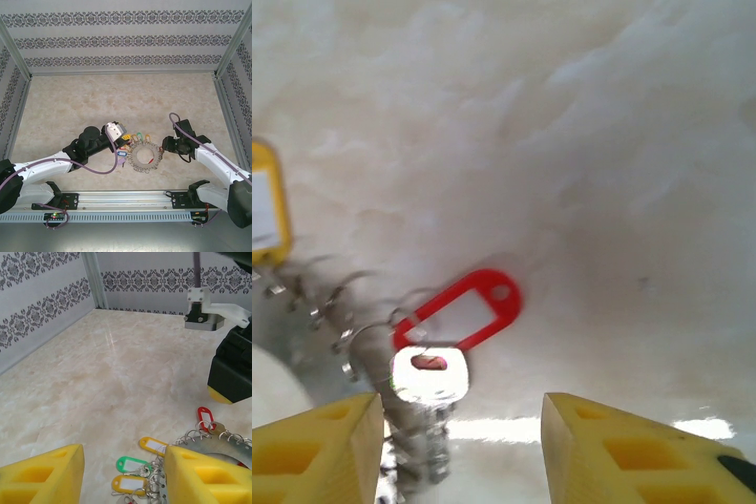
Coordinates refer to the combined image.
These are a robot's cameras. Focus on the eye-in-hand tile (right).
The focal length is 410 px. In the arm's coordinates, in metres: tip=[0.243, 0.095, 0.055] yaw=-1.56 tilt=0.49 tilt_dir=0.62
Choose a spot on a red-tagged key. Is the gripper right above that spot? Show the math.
Red-tagged key: pixel (462, 307)
Going straight down, the gripper lands at: (503, 353)
Gap right in the image ≈ -0.014 m
Gap up in the image ≈ 0.015 m
Image right, in the arm's axes = (cos(yaw), sin(yaw)) = (cos(-1.56), sin(-1.56)) = (0.011, -1.000)
Image up, in the arm's axes = (-sin(yaw), cos(yaw)) = (1.000, 0.011)
Move = gap right · image right + gap up · image up = -0.014 · (0.011, -1.000) + 0.015 · (1.000, 0.011) = (0.015, 0.014) m
Target = tip + move = (0.243, 0.095) + (0.015, 0.014) = (0.258, 0.109) m
Distance to move = √(0.015² + 0.014²) = 0.021 m
Lined up (within 0.02 m)? 0.021 ≥ 0.02, so no
